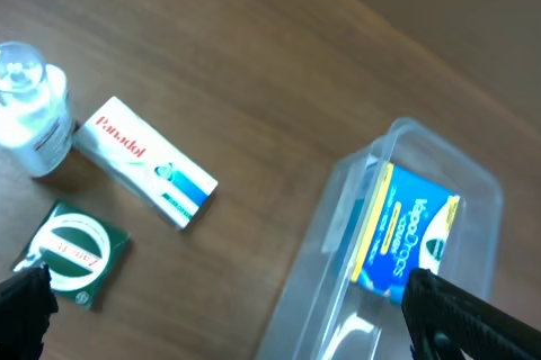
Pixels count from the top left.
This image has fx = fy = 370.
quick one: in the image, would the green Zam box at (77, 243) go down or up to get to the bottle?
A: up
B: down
A
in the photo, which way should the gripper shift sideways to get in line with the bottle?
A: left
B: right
A
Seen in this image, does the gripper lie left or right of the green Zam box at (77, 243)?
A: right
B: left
A
